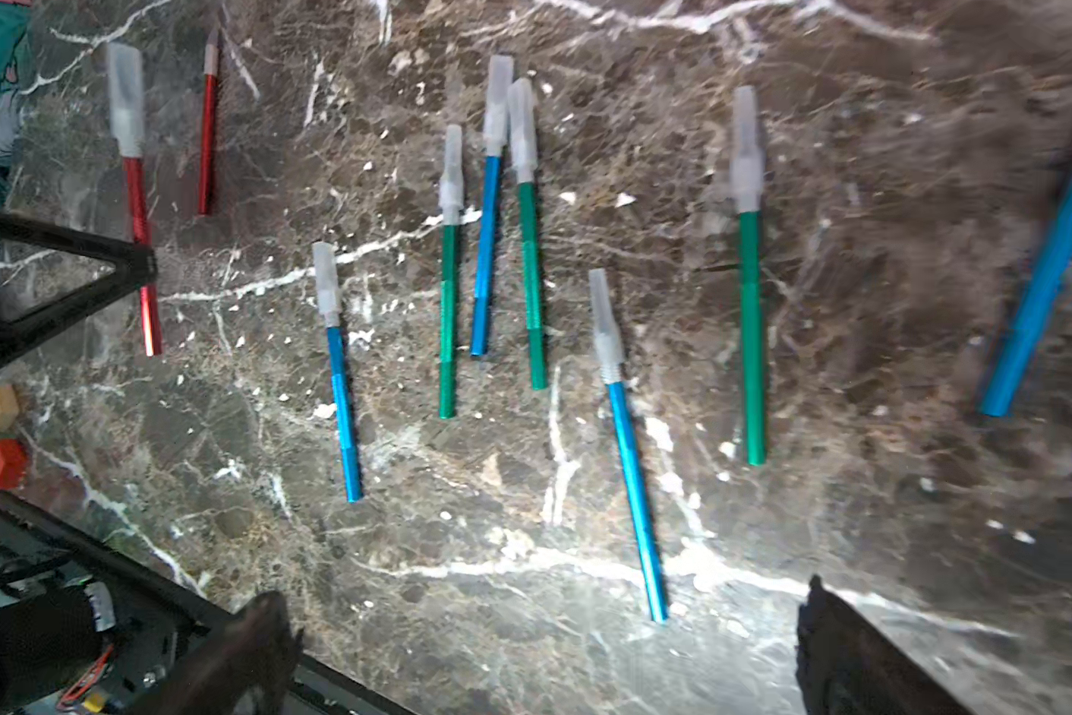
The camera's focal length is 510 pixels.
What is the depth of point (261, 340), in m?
0.337
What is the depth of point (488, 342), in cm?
26.3
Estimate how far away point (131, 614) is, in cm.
36.0
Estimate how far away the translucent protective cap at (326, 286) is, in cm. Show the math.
Physical span ≈ 4.9 cm
Edges: (323, 242), (330, 327)
Span in pixels = √((330 − 323)² + (327 − 242)²) = 85 px
Distance from the camera = focal length × physical span / span in pixels = 510 × 4.9 / 85 = 29.4 cm
